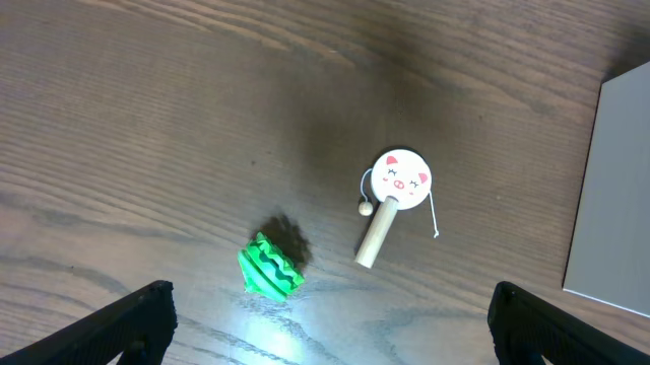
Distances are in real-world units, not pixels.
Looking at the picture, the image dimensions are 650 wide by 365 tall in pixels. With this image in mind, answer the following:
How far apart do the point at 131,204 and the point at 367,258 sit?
206 millimetres

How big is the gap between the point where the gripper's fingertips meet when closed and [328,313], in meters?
0.194

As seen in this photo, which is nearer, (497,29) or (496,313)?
(496,313)

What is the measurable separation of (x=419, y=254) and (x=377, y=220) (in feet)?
0.163

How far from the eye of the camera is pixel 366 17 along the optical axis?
0.299 meters

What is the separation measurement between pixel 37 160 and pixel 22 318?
0.440ft

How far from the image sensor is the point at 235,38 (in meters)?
0.298

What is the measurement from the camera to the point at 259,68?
0.295 metres

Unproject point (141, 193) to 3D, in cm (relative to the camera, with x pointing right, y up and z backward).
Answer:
(-16.1, -0.9, -28.4)

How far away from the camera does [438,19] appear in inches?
11.77

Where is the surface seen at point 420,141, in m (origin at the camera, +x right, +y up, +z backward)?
(0.082, 0.036, -0.288)

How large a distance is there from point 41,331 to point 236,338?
0.163m

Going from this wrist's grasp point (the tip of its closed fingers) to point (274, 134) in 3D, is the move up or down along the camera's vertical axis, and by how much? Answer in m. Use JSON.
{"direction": "up", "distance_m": 0.076}

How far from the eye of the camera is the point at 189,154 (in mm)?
287

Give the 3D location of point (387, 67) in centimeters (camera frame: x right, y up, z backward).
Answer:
(5.4, 10.4, -29.5)

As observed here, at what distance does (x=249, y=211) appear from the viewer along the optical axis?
0.925 feet

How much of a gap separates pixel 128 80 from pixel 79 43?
0.059m

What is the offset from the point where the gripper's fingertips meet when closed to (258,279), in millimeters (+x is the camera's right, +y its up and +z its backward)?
(-47, -33, -134)

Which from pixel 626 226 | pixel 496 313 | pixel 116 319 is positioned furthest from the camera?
pixel 626 226

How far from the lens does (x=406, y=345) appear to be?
0.271 m

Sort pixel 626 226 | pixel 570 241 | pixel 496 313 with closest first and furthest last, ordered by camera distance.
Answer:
1. pixel 496 313
2. pixel 626 226
3. pixel 570 241

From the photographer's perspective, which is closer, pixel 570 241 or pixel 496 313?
pixel 496 313

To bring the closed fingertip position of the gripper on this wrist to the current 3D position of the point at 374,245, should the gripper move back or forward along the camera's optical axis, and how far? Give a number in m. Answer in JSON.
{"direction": "forward", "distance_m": 0.169}

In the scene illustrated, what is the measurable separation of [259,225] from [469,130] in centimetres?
20.1

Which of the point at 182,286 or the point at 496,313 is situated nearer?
the point at 496,313

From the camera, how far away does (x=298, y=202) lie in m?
0.283

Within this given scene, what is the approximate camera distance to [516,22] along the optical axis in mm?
299
